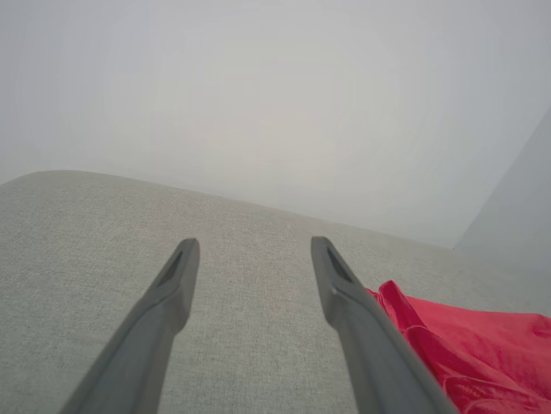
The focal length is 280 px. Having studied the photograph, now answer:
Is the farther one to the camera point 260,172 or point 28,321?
point 260,172

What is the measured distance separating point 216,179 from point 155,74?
23.1cm

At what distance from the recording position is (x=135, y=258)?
27.4 centimetres

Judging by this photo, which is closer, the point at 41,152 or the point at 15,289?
the point at 15,289

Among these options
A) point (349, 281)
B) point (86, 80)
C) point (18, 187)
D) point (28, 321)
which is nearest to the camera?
point (349, 281)

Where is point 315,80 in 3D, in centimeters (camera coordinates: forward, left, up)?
(52.0, -7.4, 23.5)

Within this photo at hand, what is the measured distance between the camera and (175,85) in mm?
500

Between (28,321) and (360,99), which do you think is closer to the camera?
(28,321)

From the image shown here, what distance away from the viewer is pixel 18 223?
28.1cm

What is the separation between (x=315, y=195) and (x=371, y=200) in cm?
13.1

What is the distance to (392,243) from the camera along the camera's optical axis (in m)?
0.416

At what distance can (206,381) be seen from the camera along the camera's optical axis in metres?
0.200

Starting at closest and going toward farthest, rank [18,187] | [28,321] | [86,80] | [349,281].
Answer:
[349,281] → [28,321] → [18,187] → [86,80]

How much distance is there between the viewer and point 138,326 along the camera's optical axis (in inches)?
2.60

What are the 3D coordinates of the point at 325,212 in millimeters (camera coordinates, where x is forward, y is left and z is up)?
(656, -114, -12)

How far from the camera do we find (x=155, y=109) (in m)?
0.519

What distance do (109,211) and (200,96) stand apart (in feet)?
0.941

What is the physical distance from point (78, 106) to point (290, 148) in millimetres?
419

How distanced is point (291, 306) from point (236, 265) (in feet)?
0.232

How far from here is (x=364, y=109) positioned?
0.556m

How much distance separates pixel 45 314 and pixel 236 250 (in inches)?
7.05

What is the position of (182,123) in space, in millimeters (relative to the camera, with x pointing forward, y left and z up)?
(537, 181, 162)

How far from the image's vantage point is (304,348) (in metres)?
0.238
